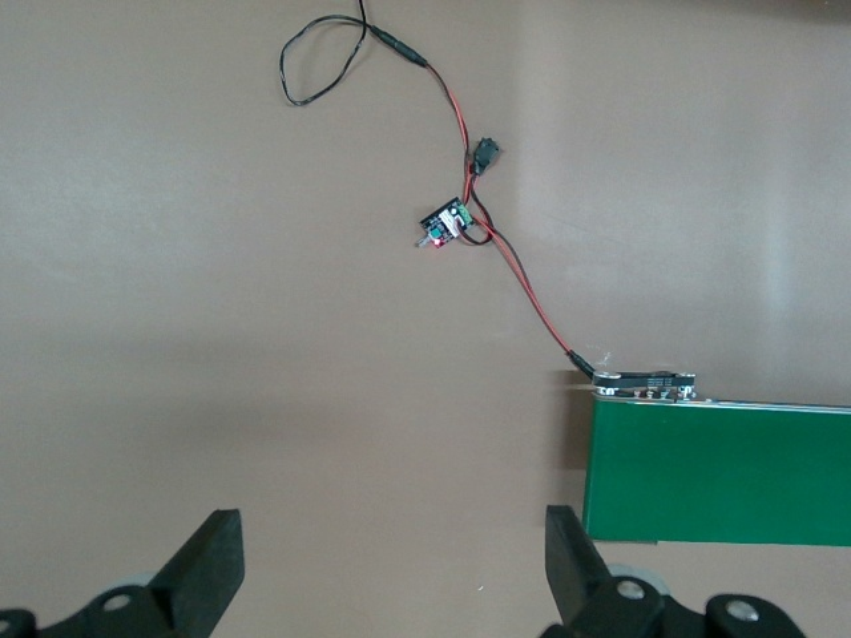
**tcp to the small circuit board seen at (444, 225) along the approach axis, how far**
40.8 cm along the approach axis.

**Tell me how to nudge the arm so it's aiming right at the small circuit board seen at (444, 225).**
Shift it 2.6 cm to the right and 13.5 cm up.

